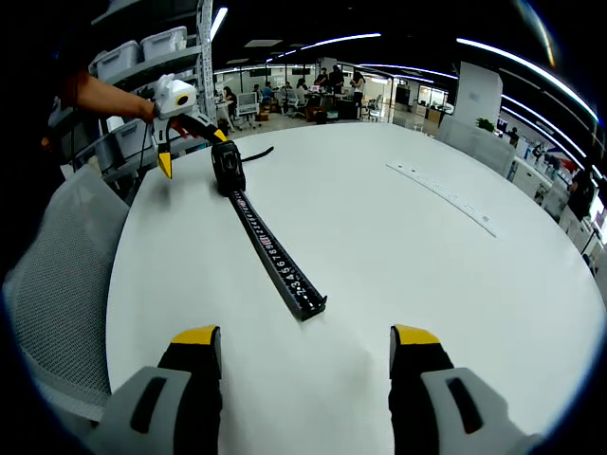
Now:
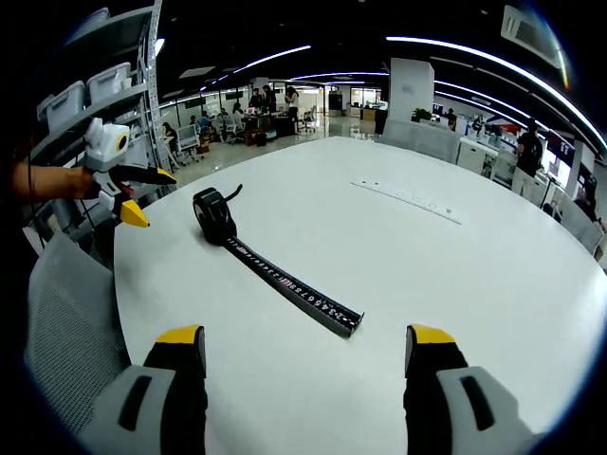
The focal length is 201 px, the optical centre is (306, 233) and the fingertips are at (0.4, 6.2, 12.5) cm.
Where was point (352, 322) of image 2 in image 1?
[311, 303]
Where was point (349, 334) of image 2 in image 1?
[303, 316]
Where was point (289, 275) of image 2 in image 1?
[272, 234]
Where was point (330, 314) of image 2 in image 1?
[291, 286]
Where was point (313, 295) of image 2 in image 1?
[285, 260]
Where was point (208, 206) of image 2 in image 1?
[220, 156]
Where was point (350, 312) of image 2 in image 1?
[314, 291]
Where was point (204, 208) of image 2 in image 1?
[217, 157]
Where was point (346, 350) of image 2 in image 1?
[297, 334]
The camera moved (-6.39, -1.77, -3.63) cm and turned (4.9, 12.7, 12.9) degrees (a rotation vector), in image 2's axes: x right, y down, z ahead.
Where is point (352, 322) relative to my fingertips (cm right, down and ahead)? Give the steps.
Match in image 1: (311, 303)
Lens distortion: small
With the camera's turn undone = (311, 303) rotated by (-4.9, -12.7, -12.9) degrees = (284, 326)
Parallax in x = 284 − 352 = -68 px
Pixels from centre = 284 − 306 = -22 px
Depth = (focal length × move right − pixels from centre × move ahead) ÷ parallax = (201 × (-6.39) − (-22) × (-3.63)) ÷ (-68) = (-1284.39 − 79.86) ÷ (-68) = -1364.25 ÷ (-68) = 20.1 cm
Right of the camera ≈ 4.9 cm
Down from the camera ≈ 9.7 cm
From the fingertips = (right, down, depth) − fingertips = (4.9, 9.7, 20.1) − (0.4, 6.2, 12.5) = (4.5, 3.5, 7.6) cm
Would the fingertips close on that exact spot? no
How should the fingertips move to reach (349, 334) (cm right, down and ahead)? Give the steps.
Match in image 1: (303, 316)
Lens distortion: large, but it mostly cancels out here
With the camera's turn undone = (303, 316) rotated by (-4.9, -12.7, -12.9) degrees = (279, 342)
Parallax in x = 279 − 349 = -70 px
Pixels from centre = 279 − 306 = -27 px
Depth = (focal length × move right − pixels from centre × move ahead) ÷ parallax = (201 × (-6.39) − (-27) × (-3.63)) ÷ (-70) = (-1284.39 − 98.01) ÷ (-70) = -1382.4 ÷ (-70) = 19.7 cm
Right of the camera ≈ 4.7 cm
Down from the camera ≈ 11.0 cm
From the fingertips = (right, down, depth) − fingertips = (4.7, 11.0, 19.7) − (0.4, 6.2, 12.5) = (4.3, 4.8, 7.2) cm
Would the fingertips close on that exact spot? no
